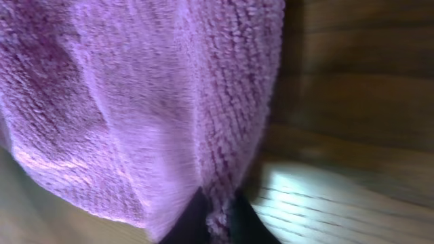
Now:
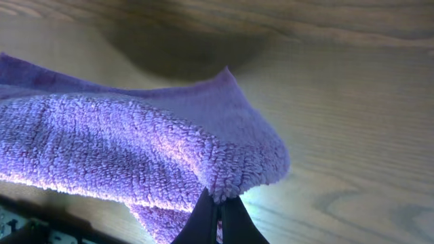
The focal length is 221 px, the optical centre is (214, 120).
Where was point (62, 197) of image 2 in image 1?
out of view
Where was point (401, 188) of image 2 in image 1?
out of view
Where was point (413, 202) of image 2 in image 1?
out of view
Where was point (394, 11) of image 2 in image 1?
out of view
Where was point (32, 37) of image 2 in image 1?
out of view
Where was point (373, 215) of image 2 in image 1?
out of view
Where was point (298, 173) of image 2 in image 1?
out of view
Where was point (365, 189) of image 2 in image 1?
out of view
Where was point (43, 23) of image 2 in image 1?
out of view
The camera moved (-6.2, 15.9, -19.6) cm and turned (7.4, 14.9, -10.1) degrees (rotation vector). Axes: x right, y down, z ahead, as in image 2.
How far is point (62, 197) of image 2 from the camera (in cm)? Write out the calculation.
Same point in image 1: out of view, so can't triangulate
Estimated depth ≈ 43.4 cm
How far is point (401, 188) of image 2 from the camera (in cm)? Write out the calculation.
Same point in image 1: out of view, so can't triangulate
Estimated depth ≈ 27.3 cm
